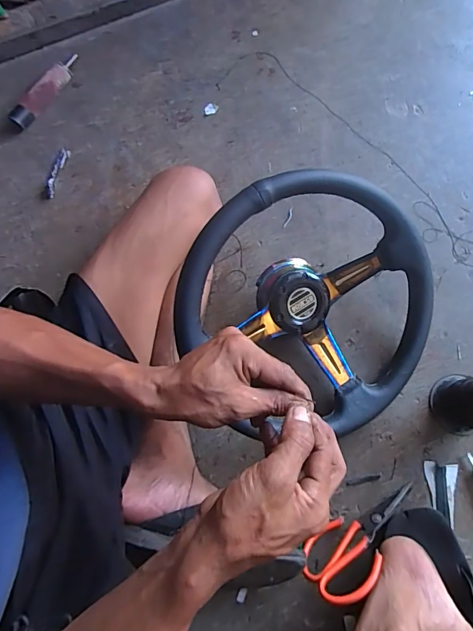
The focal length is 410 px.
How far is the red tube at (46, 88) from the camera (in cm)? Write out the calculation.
Opposite edges: (77, 55), (13, 125)
Real size: about 16.9 cm
Size in the image = sqrt((77 - 13)^2 + (125 - 55)^2) = 95 px
Distance from the camera = focal length * real size / size in the image = 410 * 16.9 / 95 = 72.9 cm
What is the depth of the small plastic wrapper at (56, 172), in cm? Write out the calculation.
Opposite edges: (65, 148), (45, 199)
Real size: about 9.2 cm
Size in the image = sqrt((65 - 45)^2 + (199 - 148)^2) = 55 px
Distance from the camera = focal length * real size / size in the image = 410 * 9.2 / 55 = 68.6 cm
